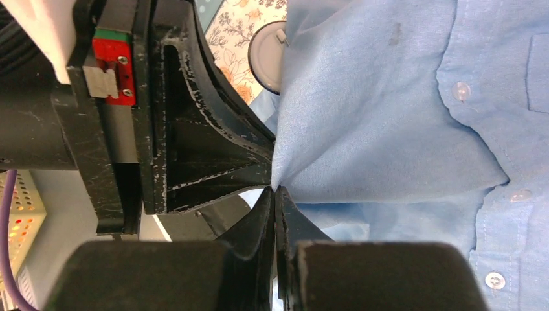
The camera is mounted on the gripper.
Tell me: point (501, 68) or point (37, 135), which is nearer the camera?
point (37, 135)
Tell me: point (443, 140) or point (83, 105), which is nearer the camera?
point (83, 105)
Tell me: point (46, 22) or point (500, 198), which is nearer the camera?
point (46, 22)
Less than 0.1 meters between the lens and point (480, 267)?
No
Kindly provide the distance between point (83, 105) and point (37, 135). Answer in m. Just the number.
0.031
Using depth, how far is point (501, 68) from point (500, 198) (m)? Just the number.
0.090
